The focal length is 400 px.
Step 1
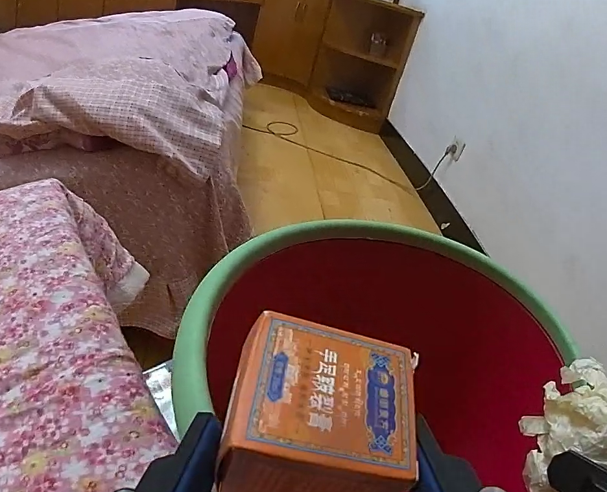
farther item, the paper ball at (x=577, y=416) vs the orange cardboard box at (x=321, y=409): the paper ball
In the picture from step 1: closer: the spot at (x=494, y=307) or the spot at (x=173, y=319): the spot at (x=494, y=307)
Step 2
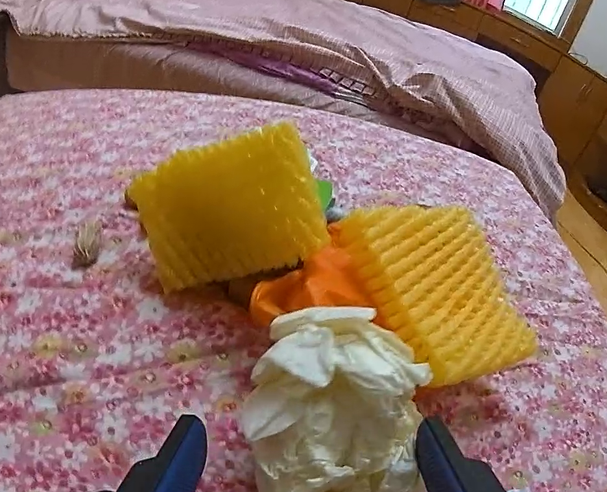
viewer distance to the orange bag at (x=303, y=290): 13.9 cm
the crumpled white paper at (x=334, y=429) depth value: 9.9 cm
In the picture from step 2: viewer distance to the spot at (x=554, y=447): 15.2 cm
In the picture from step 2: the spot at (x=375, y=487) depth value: 9.8 cm
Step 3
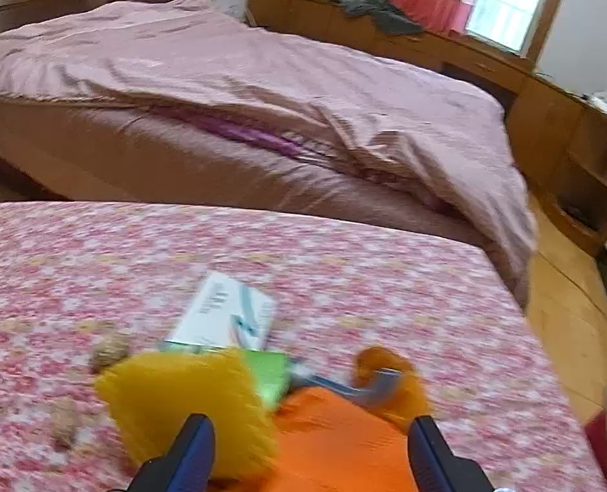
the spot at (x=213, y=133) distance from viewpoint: 82.2 cm
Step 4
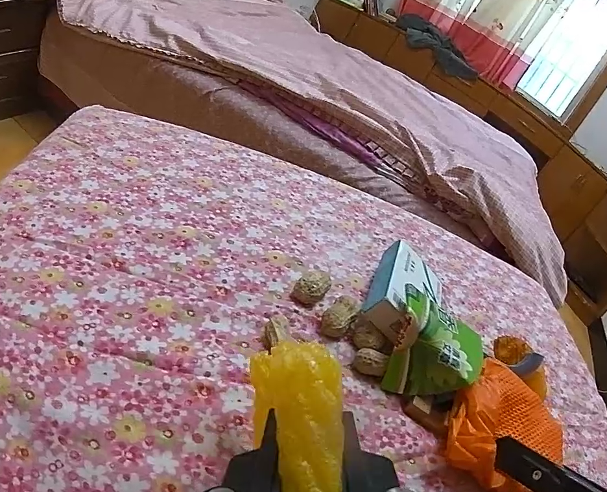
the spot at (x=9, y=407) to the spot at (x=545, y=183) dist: 315.8 cm
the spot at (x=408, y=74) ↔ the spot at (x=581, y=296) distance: 205.8 cm
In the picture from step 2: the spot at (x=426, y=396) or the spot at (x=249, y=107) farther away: the spot at (x=249, y=107)
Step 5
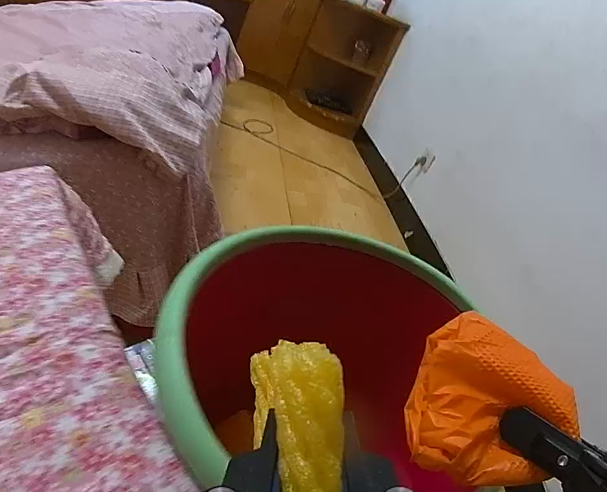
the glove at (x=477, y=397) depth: 15.5 cm
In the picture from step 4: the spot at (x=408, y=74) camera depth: 288.1 cm
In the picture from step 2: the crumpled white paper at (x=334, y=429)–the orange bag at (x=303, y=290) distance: 5.3 cm
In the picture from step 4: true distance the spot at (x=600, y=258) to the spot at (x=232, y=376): 285.0 cm
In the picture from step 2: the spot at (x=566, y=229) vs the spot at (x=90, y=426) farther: the spot at (x=566, y=229)
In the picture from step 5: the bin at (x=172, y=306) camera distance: 20.6 cm
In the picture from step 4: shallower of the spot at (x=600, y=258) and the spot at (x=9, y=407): the spot at (x=9, y=407)
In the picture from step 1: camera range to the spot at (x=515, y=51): 115.2 cm
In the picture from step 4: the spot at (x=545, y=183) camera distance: 257.4 cm
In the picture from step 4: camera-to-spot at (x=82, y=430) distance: 12.6 cm
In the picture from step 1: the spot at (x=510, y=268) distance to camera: 113.2 cm
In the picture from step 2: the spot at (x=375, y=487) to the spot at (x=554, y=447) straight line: 12.2 cm
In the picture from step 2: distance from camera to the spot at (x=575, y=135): 222.2 cm
